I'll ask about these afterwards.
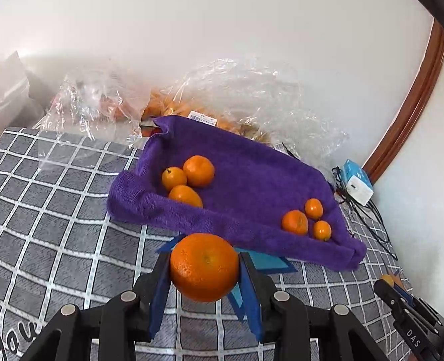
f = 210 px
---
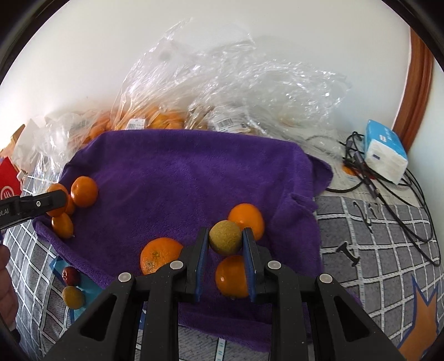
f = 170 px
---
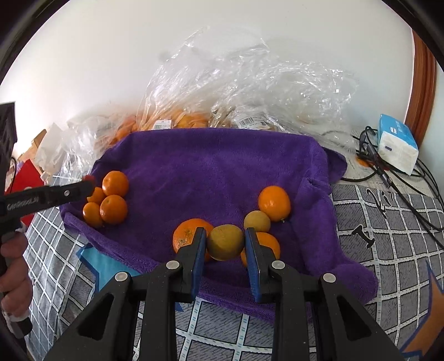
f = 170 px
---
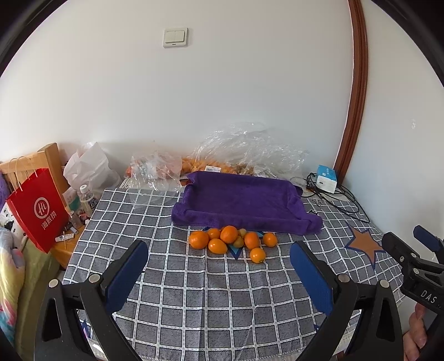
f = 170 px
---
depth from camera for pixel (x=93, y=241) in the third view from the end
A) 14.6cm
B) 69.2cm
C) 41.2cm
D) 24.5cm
A
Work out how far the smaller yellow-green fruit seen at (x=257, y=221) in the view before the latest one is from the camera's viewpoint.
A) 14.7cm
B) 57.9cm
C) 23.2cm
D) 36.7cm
A
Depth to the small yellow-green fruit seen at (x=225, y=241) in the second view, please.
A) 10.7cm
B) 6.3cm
A
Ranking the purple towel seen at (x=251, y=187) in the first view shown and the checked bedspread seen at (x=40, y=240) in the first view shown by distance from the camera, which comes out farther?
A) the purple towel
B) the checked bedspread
A
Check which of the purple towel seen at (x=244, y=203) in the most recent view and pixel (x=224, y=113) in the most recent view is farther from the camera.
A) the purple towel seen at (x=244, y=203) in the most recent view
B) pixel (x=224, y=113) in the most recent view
B
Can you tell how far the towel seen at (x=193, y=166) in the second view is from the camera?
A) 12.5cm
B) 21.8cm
B
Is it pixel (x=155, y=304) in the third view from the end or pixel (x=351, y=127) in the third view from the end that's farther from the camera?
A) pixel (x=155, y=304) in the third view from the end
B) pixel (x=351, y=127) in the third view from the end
B
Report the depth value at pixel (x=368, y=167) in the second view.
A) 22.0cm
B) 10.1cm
A
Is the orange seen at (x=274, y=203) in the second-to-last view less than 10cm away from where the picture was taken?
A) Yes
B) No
B
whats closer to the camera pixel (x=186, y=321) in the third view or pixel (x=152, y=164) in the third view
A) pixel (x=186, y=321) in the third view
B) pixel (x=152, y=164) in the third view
A
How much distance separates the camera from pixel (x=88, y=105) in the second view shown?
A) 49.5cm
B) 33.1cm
B
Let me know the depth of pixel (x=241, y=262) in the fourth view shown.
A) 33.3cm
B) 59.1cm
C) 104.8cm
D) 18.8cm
A
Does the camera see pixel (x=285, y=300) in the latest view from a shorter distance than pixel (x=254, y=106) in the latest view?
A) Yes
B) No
A
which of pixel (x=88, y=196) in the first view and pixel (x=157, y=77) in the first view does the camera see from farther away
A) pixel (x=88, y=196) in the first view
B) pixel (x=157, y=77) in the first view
B
